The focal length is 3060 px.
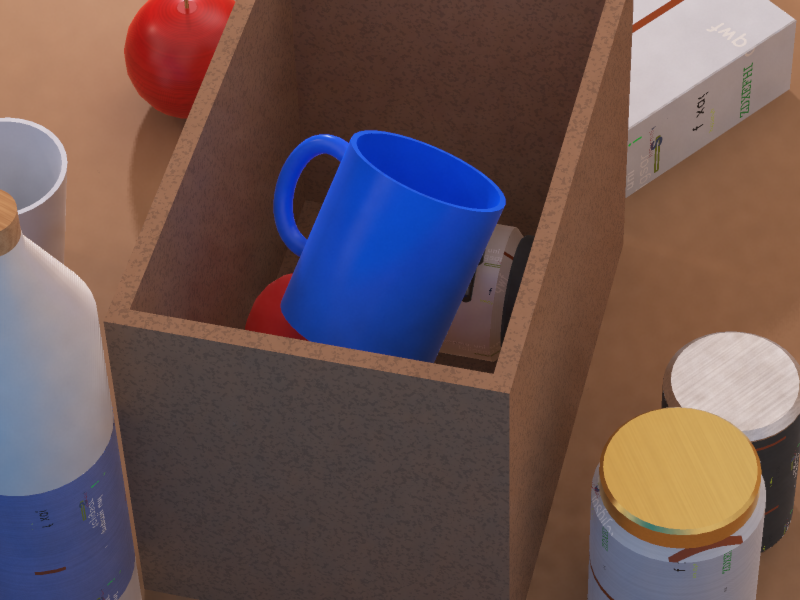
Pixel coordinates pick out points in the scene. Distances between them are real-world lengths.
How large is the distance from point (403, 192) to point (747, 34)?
15.63 inches

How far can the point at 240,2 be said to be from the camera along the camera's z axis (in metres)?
1.614

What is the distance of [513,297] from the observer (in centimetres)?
167.6

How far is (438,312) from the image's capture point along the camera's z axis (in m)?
1.527

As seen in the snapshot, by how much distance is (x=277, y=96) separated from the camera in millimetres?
1701

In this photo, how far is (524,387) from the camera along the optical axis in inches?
58.30

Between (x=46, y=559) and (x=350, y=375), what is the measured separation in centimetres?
19.2

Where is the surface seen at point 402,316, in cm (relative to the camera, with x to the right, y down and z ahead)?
(0.1, 0.8, 151.7)

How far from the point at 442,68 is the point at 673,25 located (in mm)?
187

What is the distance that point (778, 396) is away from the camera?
1570 millimetres

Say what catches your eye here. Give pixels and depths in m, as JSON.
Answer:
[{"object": "mug", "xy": [385, 243], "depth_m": 1.503}]

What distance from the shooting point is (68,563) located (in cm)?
153.3

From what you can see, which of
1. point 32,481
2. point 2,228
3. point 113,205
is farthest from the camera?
point 113,205

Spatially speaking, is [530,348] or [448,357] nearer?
[530,348]

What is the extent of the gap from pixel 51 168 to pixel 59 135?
0.376ft

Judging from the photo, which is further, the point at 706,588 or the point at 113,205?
the point at 113,205

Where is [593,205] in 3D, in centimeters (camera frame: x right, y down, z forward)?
(10.3, -5.0, 162.3)

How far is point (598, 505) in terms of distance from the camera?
4.992ft
